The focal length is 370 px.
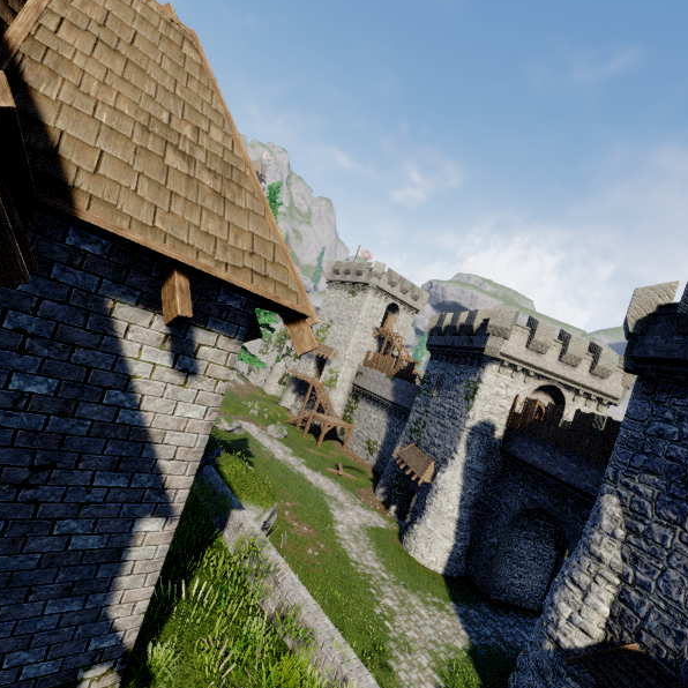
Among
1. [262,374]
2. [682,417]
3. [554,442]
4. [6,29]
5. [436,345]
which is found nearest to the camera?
[6,29]

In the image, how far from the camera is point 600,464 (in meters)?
17.6

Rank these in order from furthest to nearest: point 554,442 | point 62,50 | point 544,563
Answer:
1. point 544,563
2. point 554,442
3. point 62,50

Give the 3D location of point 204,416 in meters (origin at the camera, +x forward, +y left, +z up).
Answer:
(4.77, 1.80, -0.93)

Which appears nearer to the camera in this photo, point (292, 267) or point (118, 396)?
point (118, 396)

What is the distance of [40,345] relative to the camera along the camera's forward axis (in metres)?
3.61

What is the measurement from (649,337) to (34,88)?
1792 cm

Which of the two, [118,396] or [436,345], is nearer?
[118,396]

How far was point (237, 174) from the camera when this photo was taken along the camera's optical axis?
4802 mm

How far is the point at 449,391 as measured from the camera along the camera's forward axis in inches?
1105

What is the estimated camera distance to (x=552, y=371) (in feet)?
80.5

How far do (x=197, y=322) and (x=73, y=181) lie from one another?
1.81 meters

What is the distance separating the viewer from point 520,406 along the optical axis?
81.4ft

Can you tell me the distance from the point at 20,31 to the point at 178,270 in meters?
2.48

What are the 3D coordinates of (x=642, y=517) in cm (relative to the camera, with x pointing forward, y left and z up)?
(1247, -1004, -585)

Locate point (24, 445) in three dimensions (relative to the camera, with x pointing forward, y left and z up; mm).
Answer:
(3678, 3194, -1010)

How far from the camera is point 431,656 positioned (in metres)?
15.5

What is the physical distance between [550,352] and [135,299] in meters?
26.0

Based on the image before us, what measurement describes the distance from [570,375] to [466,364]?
6649mm

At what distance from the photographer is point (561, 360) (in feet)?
80.1

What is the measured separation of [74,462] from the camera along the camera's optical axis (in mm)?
3969

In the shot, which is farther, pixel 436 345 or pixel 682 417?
pixel 436 345

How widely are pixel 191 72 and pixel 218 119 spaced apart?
0.70 meters
